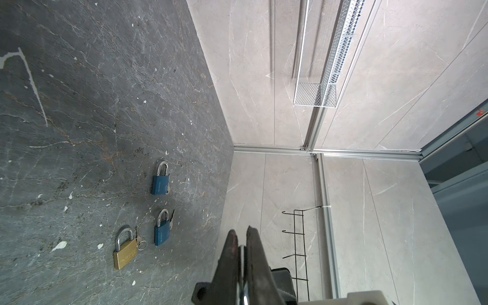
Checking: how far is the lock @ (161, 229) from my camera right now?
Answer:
approx. 350 millimetres
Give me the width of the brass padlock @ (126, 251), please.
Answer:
approx. 34 millimetres
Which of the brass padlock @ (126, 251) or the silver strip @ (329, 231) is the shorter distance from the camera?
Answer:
the brass padlock
